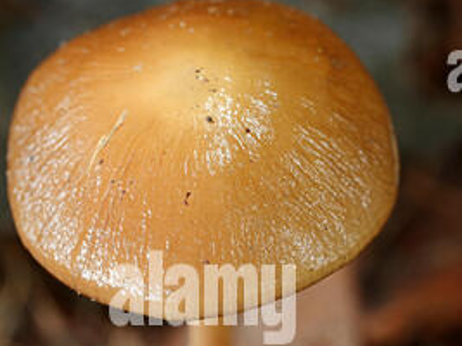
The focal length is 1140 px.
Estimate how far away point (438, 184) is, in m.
0.311
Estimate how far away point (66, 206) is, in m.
0.173
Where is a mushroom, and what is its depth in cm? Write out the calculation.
Location: (201, 153)
Edges: (11, 177), (391, 132)
Size in pixels = √((391 − 11)² + (177 − 132)²) = 383 px
Real size ≈ 5.8 cm
Depth = focal length × real size ÷ size in pixels = 1140 × 5.8 ÷ 383 = 17.3 cm
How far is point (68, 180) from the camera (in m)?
0.175
